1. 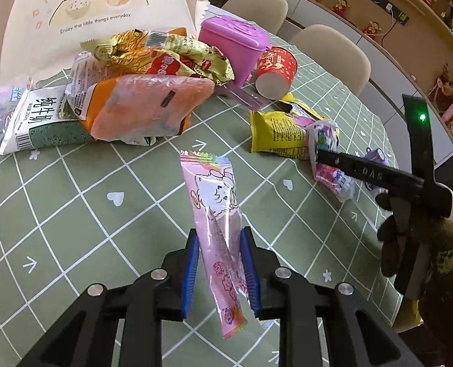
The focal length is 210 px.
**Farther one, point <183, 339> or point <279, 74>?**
point <279, 74>

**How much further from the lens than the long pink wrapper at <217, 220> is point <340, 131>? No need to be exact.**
23 centimeters

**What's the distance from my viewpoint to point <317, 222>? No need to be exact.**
21 centimeters

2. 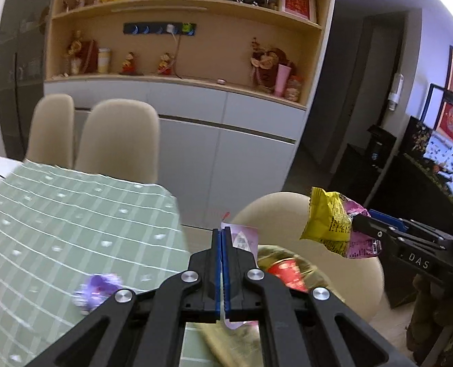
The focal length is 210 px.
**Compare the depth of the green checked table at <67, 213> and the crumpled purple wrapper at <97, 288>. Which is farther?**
the green checked table

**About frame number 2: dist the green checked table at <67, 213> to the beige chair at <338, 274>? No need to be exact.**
59 centimeters

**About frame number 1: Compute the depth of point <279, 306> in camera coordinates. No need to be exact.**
6 centimeters

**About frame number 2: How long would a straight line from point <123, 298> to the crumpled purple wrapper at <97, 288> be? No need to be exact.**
25 centimeters

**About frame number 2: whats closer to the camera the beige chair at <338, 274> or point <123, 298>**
point <123, 298>

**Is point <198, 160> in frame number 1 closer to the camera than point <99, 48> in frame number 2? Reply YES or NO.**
YES

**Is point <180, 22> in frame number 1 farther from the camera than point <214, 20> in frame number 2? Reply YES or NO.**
NO

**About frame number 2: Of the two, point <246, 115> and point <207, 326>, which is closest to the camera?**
point <207, 326>

